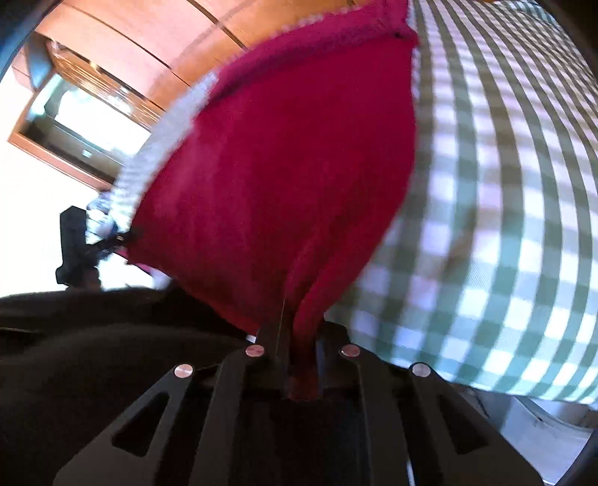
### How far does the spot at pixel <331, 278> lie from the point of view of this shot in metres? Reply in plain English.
Around 0.120 metres.

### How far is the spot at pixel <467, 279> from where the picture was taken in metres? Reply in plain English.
0.106 metres or so.

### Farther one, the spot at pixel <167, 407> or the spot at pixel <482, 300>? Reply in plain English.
I'd go with the spot at pixel <482, 300>.

